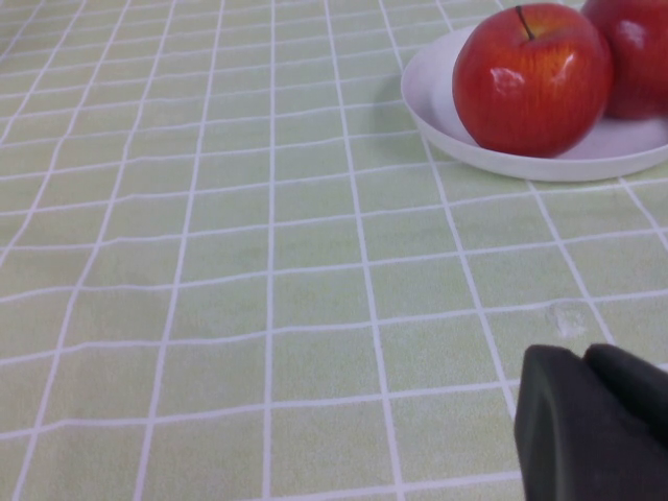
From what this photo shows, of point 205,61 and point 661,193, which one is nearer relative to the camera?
point 661,193

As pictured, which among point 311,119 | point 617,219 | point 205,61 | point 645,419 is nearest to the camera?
point 645,419

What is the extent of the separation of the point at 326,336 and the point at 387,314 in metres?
0.031

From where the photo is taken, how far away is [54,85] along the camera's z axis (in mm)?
514

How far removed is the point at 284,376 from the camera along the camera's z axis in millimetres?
273

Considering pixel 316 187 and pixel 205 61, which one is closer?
pixel 316 187

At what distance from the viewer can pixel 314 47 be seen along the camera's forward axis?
0.507 meters

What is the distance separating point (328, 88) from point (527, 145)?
17.5 centimetres

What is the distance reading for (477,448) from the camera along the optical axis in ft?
0.781

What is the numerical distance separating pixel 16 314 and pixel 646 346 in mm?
295

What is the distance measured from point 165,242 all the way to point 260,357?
0.105 metres

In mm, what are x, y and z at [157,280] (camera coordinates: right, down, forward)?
(-90, 11, 328)

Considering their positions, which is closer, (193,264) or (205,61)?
(193,264)

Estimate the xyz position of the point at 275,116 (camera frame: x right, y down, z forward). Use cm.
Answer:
(-3.8, -9.9, 43.6)

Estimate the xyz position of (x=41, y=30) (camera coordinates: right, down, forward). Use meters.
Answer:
(-0.275, -0.217, 0.605)

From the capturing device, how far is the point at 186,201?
1.231 ft

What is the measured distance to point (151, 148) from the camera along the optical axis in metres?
0.424

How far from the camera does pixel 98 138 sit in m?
0.443

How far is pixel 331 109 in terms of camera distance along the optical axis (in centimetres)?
43.4

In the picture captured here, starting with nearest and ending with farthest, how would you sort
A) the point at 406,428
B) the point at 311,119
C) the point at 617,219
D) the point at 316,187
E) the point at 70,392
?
the point at 406,428, the point at 70,392, the point at 617,219, the point at 316,187, the point at 311,119

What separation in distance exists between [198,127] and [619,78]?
265 mm

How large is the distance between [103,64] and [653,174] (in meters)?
0.426

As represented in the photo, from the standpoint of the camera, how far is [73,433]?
265 mm
